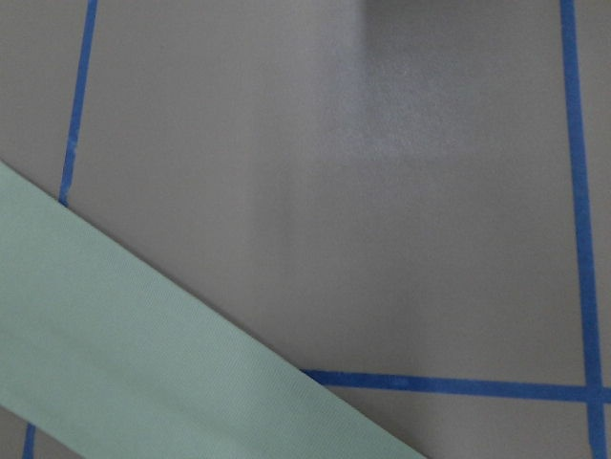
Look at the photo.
the depth at pixel (246, 367) (cm)?
31.8 centimetres
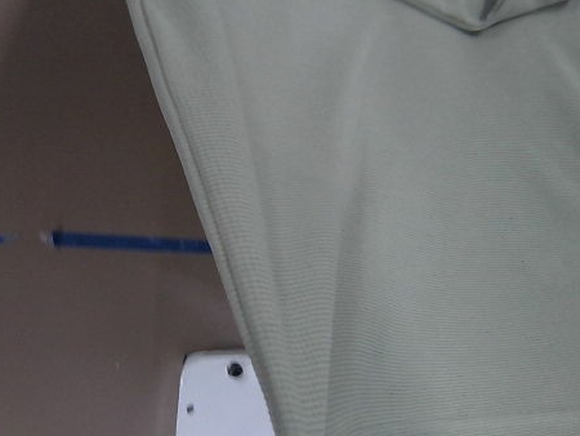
the depth at pixel (30, 363) (cm)?
39.9 centimetres
